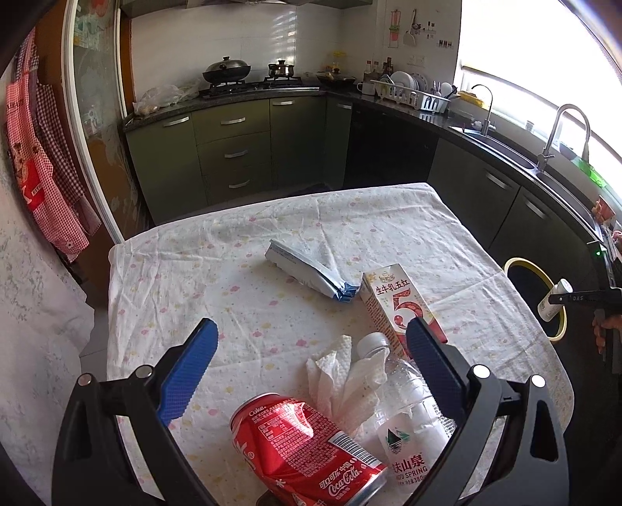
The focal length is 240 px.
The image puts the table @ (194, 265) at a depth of 12.0 inches.
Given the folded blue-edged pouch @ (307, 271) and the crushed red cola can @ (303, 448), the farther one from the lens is the folded blue-edged pouch.
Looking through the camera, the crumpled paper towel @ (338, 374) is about 7.5 inches away.
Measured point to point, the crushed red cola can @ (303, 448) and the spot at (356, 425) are 1.7 inches apart.
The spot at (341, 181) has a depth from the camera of 61.2 inches.
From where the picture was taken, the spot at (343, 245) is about 13.5 inches away.
